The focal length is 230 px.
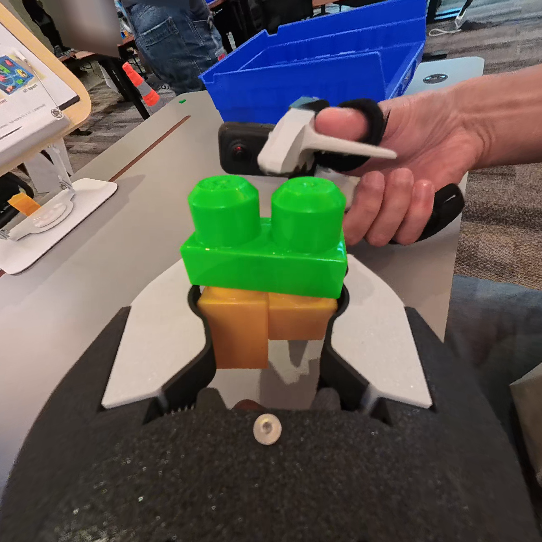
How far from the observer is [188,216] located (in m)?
0.335

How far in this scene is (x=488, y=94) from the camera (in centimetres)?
16.1

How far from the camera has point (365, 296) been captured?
0.092 metres

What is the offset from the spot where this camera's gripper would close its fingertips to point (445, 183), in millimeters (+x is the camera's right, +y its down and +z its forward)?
(132, -56, 28)

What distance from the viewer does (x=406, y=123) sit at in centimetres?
15.6

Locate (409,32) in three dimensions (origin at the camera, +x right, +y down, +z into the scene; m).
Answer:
(0.216, -0.373, 0.355)

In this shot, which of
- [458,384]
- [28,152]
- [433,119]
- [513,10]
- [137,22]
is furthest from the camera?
[513,10]

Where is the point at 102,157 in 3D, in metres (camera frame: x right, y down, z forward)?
(-0.416, -0.281, 0.563)

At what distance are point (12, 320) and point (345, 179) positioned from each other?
435 millimetres

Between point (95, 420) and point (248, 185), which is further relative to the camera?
point (248, 185)

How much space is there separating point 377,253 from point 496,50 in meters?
2.967

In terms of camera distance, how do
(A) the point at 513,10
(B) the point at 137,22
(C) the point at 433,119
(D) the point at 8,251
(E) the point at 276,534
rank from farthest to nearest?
(A) the point at 513,10 > (B) the point at 137,22 > (D) the point at 8,251 > (C) the point at 433,119 > (E) the point at 276,534

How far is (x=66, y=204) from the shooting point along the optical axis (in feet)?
1.444

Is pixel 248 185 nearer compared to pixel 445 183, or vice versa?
pixel 248 185

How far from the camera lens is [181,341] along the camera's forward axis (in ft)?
0.241

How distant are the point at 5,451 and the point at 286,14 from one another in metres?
3.136

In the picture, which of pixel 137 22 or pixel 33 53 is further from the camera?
pixel 137 22

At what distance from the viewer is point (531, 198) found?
103.9 centimetres

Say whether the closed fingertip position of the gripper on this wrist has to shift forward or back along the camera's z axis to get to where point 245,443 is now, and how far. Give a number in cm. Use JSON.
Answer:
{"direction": "back", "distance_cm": 9.6}

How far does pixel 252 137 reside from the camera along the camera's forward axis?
20.4 cm

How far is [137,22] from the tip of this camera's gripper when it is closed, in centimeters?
129.8

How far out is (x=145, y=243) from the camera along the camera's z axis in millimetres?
323

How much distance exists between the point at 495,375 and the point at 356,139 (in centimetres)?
31.9

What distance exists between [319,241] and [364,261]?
0.529 ft

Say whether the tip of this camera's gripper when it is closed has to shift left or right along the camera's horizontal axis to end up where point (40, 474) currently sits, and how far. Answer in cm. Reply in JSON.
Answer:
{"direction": "left", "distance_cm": 4.5}

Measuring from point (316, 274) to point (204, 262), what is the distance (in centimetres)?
4.2

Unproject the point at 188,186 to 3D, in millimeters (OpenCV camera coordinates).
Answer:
(-139, -143, 384)
